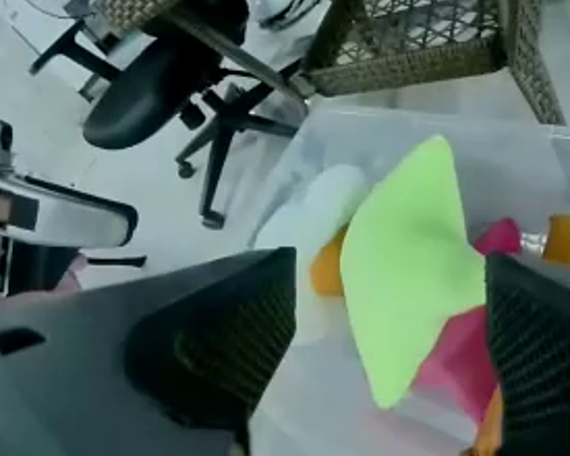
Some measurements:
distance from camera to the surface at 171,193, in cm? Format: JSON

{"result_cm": 135}

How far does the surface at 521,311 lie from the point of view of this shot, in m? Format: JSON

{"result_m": 0.07}

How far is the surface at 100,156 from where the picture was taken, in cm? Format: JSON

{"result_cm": 229}

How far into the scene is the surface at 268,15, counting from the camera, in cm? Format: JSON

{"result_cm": 103}

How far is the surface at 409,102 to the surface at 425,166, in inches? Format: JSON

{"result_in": 20}

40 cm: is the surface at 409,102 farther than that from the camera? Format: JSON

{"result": true}

